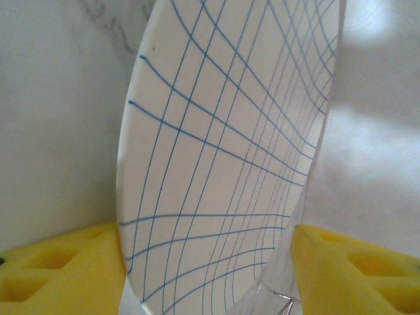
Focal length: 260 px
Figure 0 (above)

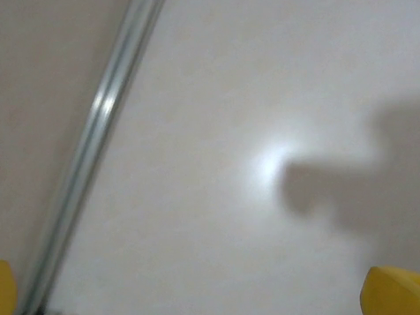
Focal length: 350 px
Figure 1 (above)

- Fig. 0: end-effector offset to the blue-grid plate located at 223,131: right 0.5 centimeters, up 2.5 centimeters and forward 3.9 centimeters
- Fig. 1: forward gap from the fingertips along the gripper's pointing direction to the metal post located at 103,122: 41.3 centimeters
